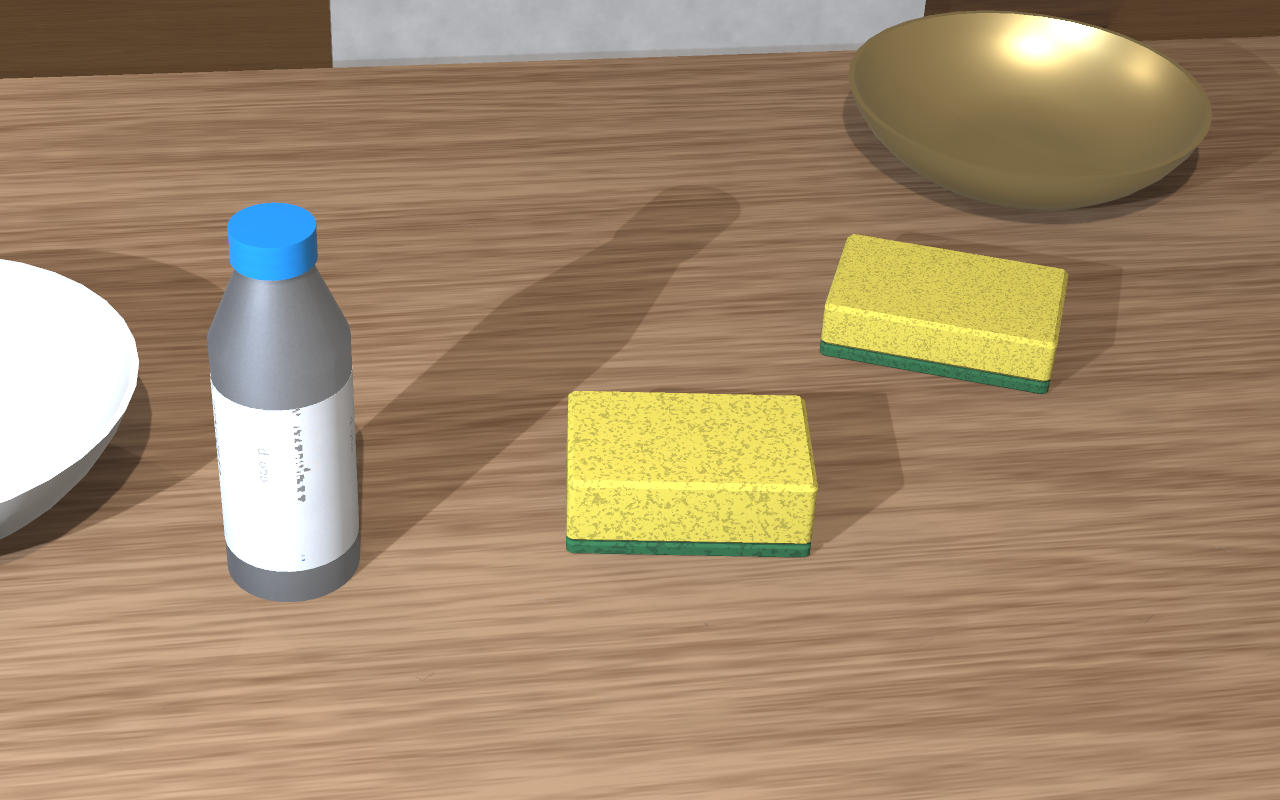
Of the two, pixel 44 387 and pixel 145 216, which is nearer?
pixel 44 387

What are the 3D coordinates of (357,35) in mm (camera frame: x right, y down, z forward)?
(-314, -405, 2314)

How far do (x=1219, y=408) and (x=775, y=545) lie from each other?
0.754 ft

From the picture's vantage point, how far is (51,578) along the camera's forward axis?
78.3cm

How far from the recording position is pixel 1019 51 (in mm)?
1125

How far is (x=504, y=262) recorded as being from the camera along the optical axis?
97.8cm

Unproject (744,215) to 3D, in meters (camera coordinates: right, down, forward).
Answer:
(0.051, -0.091, 1.024)

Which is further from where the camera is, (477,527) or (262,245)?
(477,527)

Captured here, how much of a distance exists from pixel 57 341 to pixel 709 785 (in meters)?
0.337

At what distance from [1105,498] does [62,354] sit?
431 millimetres

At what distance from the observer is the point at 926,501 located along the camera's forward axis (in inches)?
33.30

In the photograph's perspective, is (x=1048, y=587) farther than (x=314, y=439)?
Yes

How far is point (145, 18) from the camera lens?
2531mm

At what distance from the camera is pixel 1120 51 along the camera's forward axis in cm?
110.7

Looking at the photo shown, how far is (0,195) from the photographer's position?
1.006 metres

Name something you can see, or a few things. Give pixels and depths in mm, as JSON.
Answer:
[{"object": "bottle", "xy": [283, 412], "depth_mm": 727}]

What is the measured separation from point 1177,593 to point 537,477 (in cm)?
25.7

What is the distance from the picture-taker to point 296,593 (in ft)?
2.547
